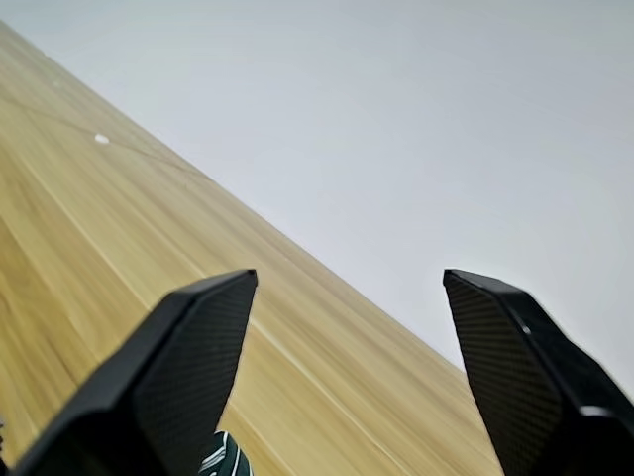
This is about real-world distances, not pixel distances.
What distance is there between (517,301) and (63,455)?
85 millimetres

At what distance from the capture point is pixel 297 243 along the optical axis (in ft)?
2.231

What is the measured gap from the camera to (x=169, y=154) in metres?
0.732

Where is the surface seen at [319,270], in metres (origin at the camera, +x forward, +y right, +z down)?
(0.655, 0.000, 0.034)

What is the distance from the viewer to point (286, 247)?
669mm

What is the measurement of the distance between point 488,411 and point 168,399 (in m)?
0.072

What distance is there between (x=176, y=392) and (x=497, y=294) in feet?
0.234

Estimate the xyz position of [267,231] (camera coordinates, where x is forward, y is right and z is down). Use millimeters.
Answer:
(685, -117, -53)

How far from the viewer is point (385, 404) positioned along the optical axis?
381 millimetres

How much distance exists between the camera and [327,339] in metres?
0.439

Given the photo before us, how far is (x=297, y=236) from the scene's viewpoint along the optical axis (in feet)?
2.211

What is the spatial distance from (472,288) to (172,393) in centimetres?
7.3

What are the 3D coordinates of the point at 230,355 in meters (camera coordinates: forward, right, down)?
(0.084, -0.025, 0.028)

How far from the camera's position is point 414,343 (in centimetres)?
59.9

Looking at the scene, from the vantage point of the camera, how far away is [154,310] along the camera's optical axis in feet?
0.212

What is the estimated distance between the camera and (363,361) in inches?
17.30
